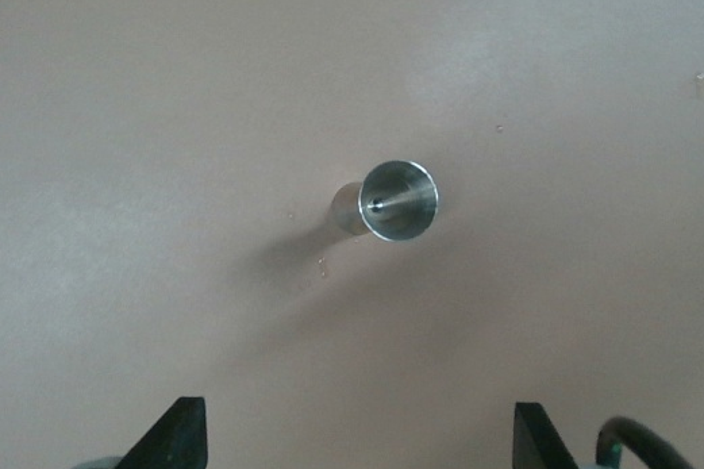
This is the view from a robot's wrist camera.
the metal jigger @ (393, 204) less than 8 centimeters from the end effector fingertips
No.

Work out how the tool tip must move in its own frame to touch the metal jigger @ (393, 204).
Right by 1.0 centimeters, up by 6.4 centimeters, forward by 15.9 centimeters.

